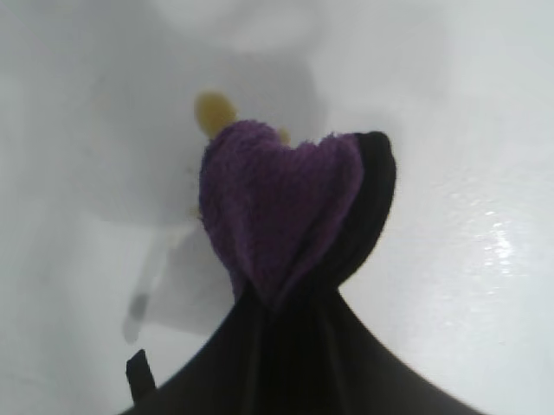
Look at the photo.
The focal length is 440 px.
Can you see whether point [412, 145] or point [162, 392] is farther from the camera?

point [412, 145]

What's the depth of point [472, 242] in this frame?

16.3 cm

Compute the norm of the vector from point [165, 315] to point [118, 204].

5.0 cm

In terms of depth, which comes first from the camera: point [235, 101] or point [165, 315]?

point [235, 101]

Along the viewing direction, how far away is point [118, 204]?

17.4 cm

